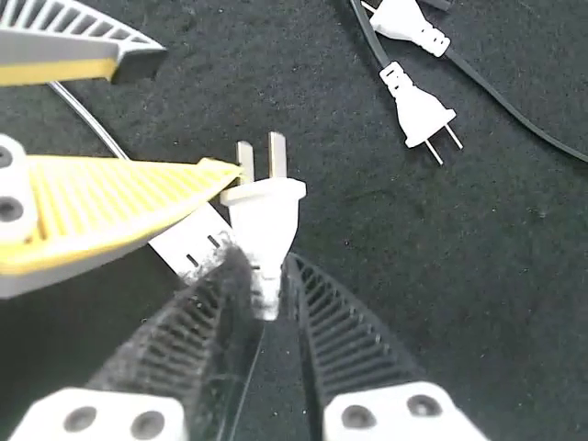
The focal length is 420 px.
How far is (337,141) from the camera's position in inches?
7.85

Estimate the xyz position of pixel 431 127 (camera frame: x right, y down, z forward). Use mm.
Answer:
(65, -40, 192)

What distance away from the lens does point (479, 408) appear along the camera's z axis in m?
0.207

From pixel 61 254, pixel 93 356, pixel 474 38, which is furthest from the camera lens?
pixel 474 38

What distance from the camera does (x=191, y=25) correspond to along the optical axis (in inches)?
7.50

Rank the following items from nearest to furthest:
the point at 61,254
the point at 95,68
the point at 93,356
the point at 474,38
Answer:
the point at 61,254
the point at 95,68
the point at 93,356
the point at 474,38

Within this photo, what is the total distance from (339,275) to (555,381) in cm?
12.6

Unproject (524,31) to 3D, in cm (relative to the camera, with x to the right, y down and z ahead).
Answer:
(11.9, -9.2, 21.1)

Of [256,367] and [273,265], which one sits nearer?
[273,265]

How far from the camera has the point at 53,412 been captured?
0.065 metres

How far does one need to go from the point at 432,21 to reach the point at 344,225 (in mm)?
108

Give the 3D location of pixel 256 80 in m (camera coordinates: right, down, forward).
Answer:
(-0.015, -0.062, 0.194)

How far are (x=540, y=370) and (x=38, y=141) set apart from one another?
26.3 centimetres

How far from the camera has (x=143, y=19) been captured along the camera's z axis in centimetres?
18.8

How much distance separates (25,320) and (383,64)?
196 millimetres

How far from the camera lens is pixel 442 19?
205 millimetres

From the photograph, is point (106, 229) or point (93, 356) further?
point (93, 356)

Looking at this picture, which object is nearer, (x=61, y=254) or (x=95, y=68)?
(x=61, y=254)

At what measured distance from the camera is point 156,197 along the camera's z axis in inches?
3.84

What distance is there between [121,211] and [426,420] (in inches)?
2.78

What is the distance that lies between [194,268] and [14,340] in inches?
3.40

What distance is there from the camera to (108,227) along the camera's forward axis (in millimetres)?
85

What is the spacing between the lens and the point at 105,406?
6.6cm
